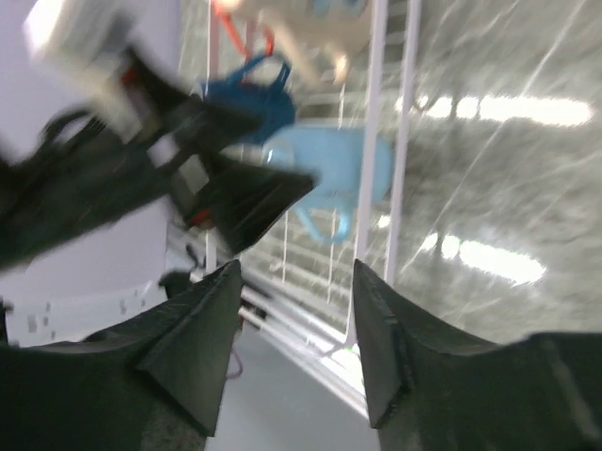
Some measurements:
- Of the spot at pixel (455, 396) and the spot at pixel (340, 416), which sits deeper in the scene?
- the spot at pixel (340, 416)
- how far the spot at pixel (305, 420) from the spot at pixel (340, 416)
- roughly 0.084 m
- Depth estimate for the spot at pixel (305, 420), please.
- roughly 0.560 m
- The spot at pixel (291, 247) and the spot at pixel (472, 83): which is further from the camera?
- the spot at pixel (291, 247)
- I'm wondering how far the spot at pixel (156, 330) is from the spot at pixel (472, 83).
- roughly 0.356 m
